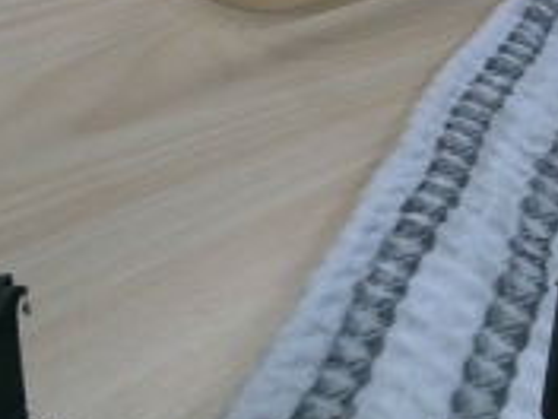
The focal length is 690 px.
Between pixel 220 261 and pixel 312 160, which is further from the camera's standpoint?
pixel 312 160

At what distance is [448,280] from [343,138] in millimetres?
59

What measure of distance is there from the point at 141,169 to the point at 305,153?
5.3cm

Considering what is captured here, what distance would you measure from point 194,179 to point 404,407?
0.281 ft

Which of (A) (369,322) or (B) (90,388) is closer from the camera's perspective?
(B) (90,388)

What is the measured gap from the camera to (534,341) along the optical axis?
7.38 inches

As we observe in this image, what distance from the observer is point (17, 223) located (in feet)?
0.57

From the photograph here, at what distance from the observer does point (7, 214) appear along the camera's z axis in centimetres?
17.6

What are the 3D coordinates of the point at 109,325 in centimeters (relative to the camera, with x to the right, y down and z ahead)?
(-4.1, 2.8, 16.4)

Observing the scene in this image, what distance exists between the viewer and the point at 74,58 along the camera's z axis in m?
0.22

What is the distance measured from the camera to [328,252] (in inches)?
7.62

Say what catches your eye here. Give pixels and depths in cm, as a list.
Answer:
- cloth (515, 341): 18.7 cm

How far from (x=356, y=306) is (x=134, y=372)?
6.0 centimetres

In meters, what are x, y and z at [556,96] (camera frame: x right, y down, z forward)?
(0.102, -0.041, 0.266)

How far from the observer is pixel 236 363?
6.54 inches

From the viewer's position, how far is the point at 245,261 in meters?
0.19

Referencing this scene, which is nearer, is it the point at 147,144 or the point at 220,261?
the point at 220,261

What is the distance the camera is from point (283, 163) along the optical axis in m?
0.21
